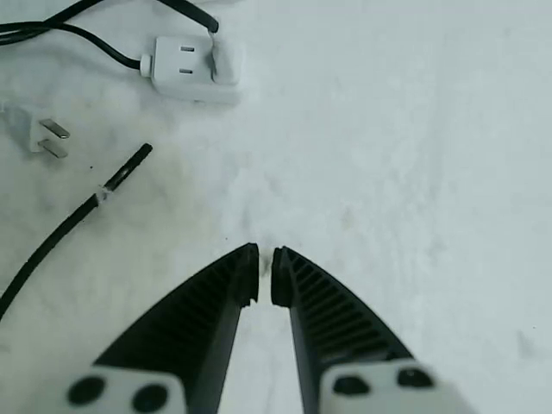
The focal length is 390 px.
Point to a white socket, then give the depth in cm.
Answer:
(182, 61), 20.4 cm

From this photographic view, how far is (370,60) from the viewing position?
0.227 m

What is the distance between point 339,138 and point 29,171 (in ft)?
0.565

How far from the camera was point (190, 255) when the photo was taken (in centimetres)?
21.4

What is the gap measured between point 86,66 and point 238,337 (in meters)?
0.172

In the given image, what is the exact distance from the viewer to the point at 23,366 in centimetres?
20.7

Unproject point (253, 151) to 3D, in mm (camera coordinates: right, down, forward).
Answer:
(-10, -28, 220)

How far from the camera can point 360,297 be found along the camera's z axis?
21.5 centimetres

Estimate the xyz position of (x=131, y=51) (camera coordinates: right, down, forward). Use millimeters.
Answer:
(-79, -85, 223)

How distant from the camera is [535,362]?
216 mm

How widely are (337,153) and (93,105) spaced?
0.457 ft

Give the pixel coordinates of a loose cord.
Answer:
(87, 212)

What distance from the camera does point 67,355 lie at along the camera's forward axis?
0.679ft

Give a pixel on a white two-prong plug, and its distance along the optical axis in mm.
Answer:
(39,135), 209 mm

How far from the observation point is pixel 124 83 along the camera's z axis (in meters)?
0.221

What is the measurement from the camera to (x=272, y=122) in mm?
222

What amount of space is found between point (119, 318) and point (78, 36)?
0.521 ft
